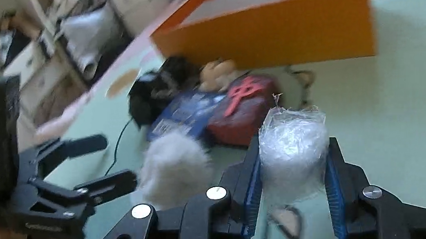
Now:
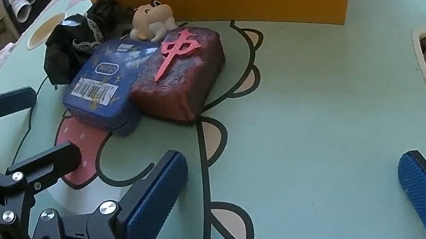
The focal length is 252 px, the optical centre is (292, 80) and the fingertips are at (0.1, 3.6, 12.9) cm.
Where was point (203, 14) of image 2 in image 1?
[260, 63]
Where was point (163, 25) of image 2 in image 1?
[227, 77]
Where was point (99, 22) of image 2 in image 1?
[172, 76]
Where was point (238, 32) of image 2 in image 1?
[290, 75]
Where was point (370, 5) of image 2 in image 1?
[401, 33]
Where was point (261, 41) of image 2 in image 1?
[313, 80]
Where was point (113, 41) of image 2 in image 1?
[187, 92]
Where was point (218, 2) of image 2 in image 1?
[271, 52]
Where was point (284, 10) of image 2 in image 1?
[327, 51]
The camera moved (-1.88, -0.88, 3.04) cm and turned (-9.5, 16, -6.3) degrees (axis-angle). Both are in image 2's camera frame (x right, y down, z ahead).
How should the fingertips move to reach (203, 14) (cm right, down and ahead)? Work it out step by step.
Match in image 1: (260, 63)
Lens distortion: too large to triangulate
Estimated depth ≈ 18.1 cm
Right of the camera ≈ -6.9 cm
Down from the camera ≈ -5.1 cm
From the fingertips = (right, down, depth) − fingertips = (-6.9, -5.1, 18.1) − (0.1, 3.6, 12.9) = (-7.0, -8.7, 5.2) cm
If I closed now, would that point be between the fingertips? no
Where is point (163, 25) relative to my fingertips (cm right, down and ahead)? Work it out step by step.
Match in image 1: (227, 77)
Lens distortion: too large to triangulate
Estimated depth ≈ 14.6 cm
Right of the camera ≈ -8.4 cm
Down from the camera ≈ -3.6 cm
From the fingertips = (right, down, depth) − fingertips = (-8.4, -3.6, 14.6) − (0.1, 3.6, 12.9) = (-8.5, -7.2, 1.7) cm
If I closed now, would that point be between the fingertips? no
